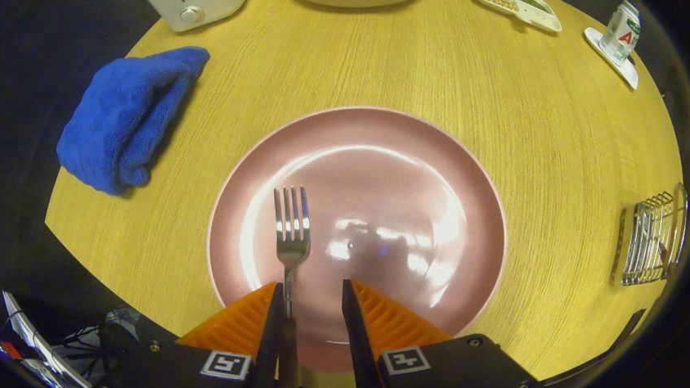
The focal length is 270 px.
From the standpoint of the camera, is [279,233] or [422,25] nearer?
[279,233]

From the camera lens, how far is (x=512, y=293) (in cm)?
15.4

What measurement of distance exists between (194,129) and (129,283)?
0.178m

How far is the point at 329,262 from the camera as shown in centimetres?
16.5

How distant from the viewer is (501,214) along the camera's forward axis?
0.142 meters

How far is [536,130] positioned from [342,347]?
0.245 meters

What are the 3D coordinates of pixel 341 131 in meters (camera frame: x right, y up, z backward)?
(-0.002, 0.049, -0.179)

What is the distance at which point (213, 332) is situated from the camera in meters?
0.085

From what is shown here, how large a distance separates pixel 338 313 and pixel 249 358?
9.8 cm

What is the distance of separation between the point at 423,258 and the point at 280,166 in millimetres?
119

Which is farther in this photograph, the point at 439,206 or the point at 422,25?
the point at 422,25

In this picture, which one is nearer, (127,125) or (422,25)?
(127,125)

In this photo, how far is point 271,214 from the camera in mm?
175

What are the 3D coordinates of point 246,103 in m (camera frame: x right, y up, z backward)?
(-0.087, 0.094, -0.217)

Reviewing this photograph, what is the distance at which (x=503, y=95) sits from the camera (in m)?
0.200

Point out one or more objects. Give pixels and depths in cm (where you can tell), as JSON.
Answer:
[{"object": "wire cutlery holder", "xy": [654, 239]}, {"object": "blue towel", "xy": [125, 116], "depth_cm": 15.8}, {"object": "pink plate", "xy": [436, 154], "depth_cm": 16.8}, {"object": "round wooden table", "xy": [354, 63], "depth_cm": 22.3}, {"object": "metal fork", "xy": [291, 236], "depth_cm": 17.0}, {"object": "coaster", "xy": [628, 74]}]

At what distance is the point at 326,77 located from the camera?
0.219 m

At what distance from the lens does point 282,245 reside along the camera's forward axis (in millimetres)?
169
